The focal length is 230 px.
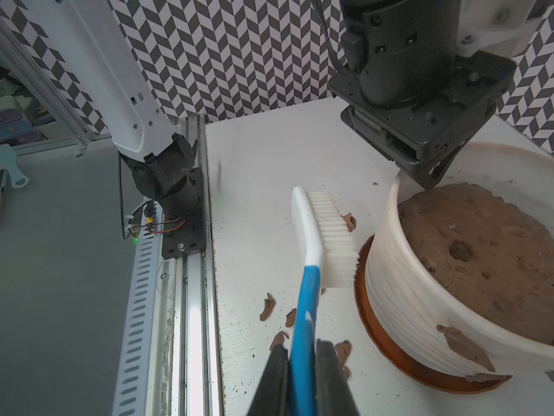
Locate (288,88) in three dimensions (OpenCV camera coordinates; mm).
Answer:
(33, -291, 616)

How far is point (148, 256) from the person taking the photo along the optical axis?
0.386m

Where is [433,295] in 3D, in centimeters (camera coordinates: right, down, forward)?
(10.8, 5.6, 15.6)

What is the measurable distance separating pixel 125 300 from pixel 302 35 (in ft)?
1.969

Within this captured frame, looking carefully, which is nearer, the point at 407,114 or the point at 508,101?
the point at 407,114

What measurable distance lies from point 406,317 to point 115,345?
358 millimetres

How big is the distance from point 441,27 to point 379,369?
0.311 metres

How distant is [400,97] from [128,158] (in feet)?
1.089

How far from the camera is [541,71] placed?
0.454 m

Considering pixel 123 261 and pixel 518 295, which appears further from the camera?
pixel 123 261

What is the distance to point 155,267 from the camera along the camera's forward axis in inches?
14.67

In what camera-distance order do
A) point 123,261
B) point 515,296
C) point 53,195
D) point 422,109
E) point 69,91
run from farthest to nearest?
1. point 69,91
2. point 53,195
3. point 123,261
4. point 515,296
5. point 422,109

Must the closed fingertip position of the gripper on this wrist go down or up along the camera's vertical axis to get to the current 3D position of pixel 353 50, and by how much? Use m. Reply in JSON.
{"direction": "up", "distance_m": 0.143}

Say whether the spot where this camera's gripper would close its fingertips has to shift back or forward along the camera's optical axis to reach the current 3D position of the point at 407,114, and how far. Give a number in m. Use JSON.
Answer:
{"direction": "forward", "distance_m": 0.063}

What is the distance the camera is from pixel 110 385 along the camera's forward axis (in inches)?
11.27

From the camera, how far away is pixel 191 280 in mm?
357

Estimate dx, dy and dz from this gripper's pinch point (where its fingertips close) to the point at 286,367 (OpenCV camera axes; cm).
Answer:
(-0.4, -0.6, -2.1)

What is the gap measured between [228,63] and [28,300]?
0.550 metres

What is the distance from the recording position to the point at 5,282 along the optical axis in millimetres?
377

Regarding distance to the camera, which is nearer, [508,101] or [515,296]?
[515,296]

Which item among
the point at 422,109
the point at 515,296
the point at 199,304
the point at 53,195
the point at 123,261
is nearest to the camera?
the point at 422,109

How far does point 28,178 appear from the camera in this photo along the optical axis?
516 millimetres

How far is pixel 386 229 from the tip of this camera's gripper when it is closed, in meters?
0.142

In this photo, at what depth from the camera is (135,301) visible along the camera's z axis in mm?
344

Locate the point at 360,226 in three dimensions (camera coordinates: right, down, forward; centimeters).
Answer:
(14.2, 3.0, 38.8)

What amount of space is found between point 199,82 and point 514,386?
0.727 meters

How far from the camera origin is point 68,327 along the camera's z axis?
330 mm
